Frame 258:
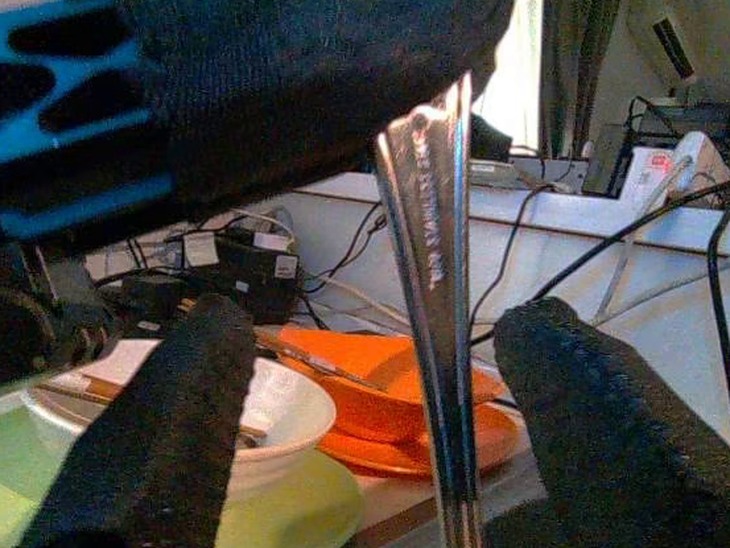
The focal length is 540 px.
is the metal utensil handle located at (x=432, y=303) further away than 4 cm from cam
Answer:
yes
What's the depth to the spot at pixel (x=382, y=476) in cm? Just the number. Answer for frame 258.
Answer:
36.6
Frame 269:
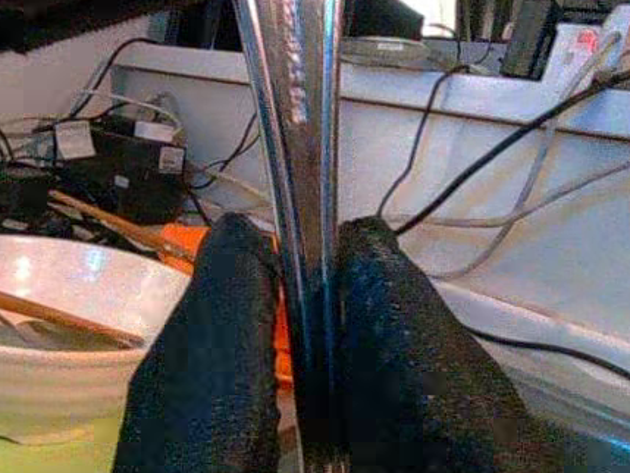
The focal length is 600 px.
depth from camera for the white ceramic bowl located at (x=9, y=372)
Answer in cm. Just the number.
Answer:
21.2
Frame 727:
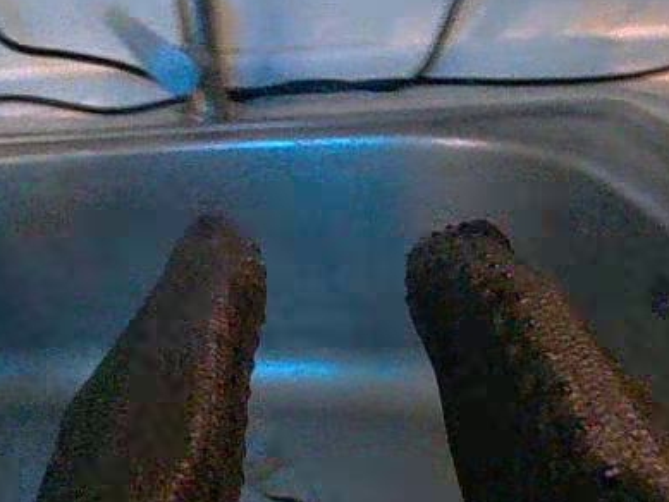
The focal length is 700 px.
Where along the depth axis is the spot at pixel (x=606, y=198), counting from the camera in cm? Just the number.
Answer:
32.8
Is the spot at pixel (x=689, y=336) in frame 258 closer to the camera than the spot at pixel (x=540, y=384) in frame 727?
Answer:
no
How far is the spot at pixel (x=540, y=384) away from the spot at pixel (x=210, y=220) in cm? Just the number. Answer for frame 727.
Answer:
5.3
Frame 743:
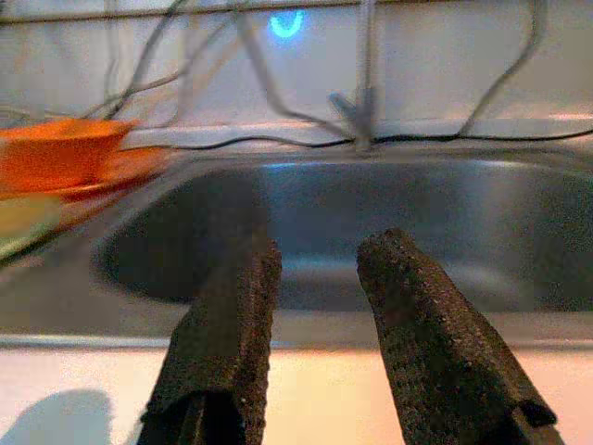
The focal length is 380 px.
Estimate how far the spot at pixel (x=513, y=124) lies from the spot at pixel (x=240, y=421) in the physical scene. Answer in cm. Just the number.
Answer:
61.5
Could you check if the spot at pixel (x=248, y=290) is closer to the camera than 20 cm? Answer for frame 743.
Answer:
yes
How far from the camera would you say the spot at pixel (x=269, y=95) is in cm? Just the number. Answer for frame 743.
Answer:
55.5
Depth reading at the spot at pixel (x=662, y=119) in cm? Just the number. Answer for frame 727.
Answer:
39.4
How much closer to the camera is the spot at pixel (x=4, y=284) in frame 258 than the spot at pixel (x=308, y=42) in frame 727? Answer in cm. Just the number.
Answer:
42.5
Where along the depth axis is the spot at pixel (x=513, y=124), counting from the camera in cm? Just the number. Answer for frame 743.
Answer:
54.8
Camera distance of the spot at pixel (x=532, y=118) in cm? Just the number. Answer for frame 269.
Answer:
50.4
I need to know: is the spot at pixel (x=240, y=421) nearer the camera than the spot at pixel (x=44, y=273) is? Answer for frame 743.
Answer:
yes
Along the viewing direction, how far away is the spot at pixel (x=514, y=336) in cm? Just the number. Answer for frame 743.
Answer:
14.7
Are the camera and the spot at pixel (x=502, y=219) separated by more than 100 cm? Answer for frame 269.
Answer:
no
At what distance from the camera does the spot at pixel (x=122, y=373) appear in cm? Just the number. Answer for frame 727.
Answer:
6.9
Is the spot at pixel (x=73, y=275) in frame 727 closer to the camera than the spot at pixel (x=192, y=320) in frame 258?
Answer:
no
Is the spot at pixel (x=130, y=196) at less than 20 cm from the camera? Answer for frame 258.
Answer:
yes
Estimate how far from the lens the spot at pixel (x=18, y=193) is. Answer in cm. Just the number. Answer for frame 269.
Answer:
51.8
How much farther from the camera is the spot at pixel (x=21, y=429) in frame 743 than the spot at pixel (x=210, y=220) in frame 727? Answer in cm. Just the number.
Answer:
2.1
